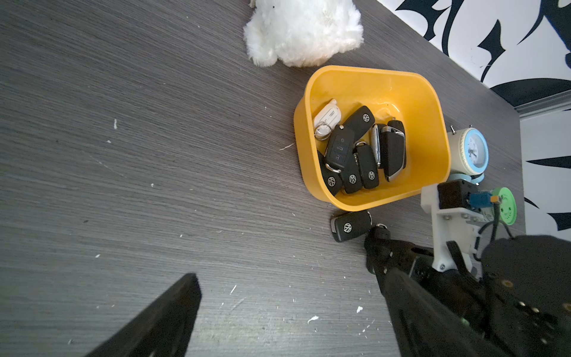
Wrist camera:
the spot at pixel <309, 189> depth (from camera): 0.26 meters
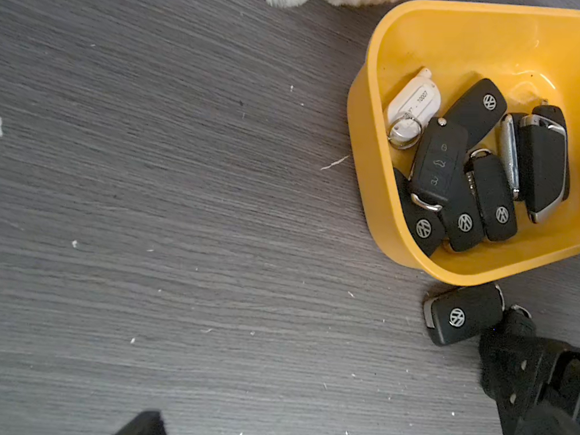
the spot at pixel <446, 410> depth (from camera): 0.27 meters
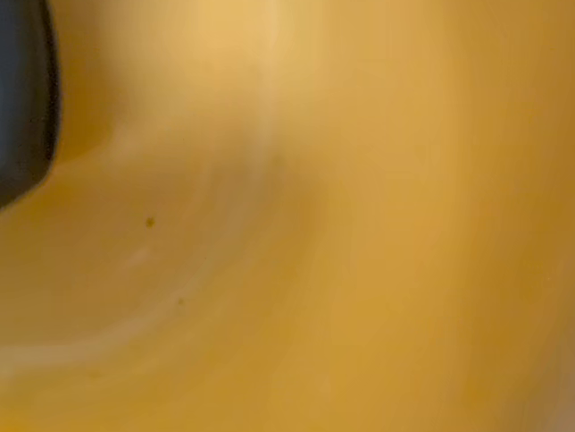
the spot at pixel <190, 166> depth (from camera): 0.08 meters
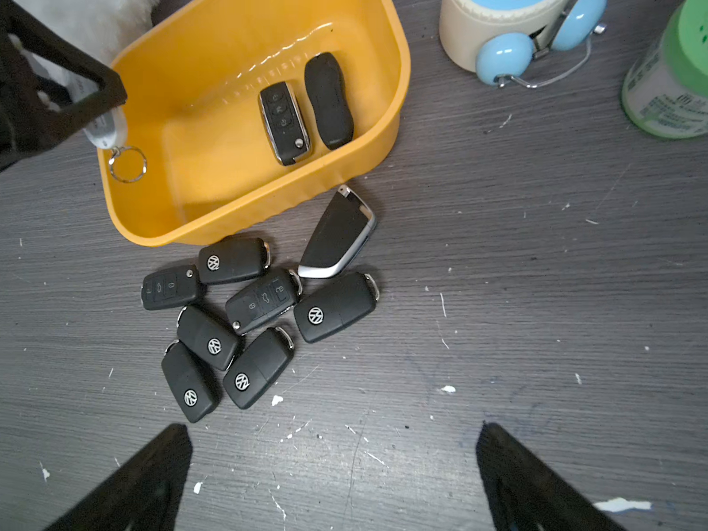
the spot at pixel <463, 124> depth (from camera): 0.23 meters
